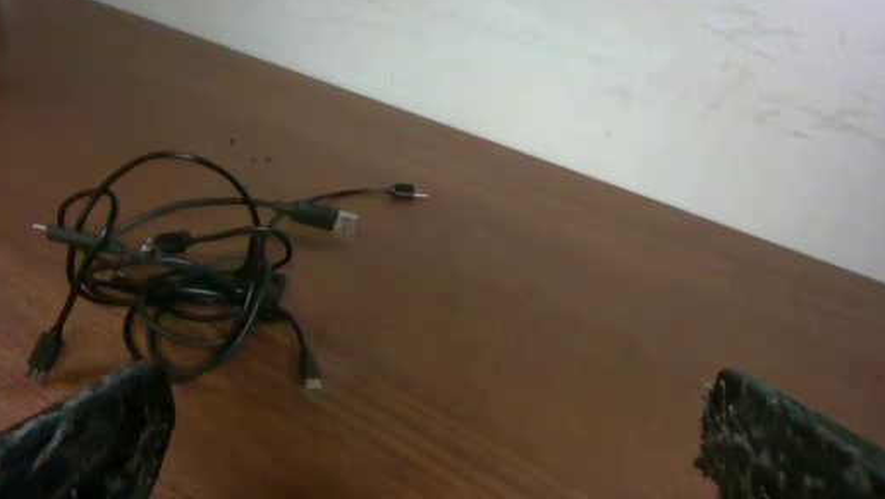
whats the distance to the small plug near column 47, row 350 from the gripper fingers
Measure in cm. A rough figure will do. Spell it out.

twenty-eight centimetres

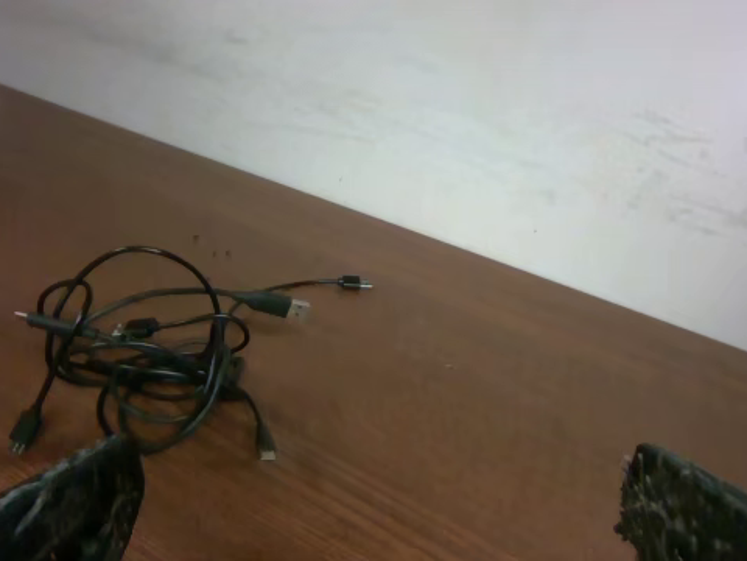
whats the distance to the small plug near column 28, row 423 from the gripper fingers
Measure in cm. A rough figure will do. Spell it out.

twenty-eight centimetres

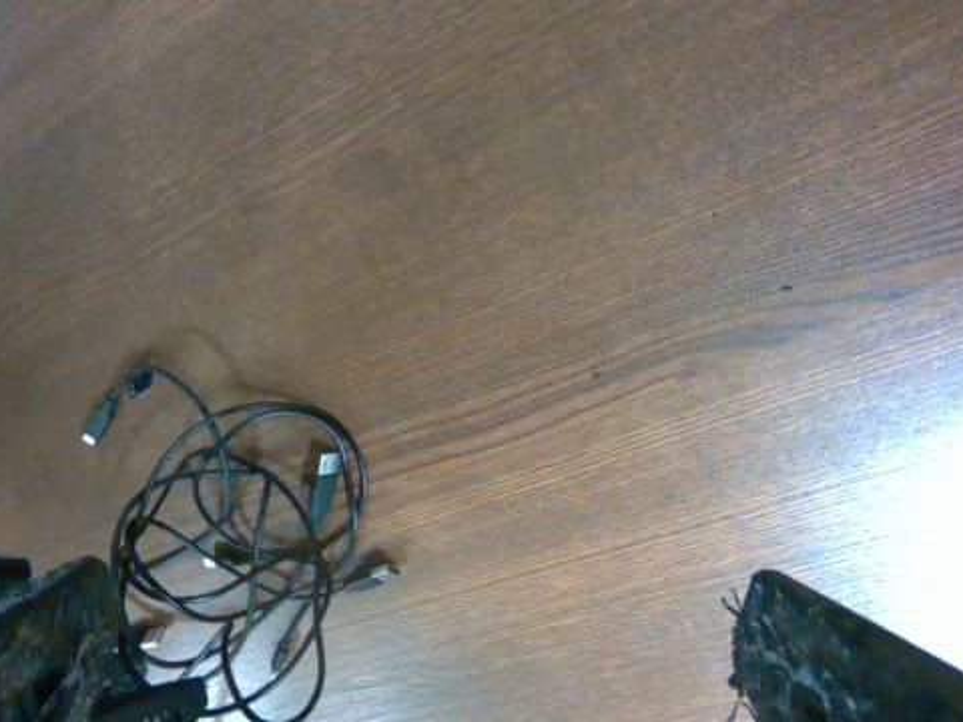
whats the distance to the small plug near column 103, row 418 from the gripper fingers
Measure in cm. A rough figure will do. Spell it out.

thirty-seven centimetres

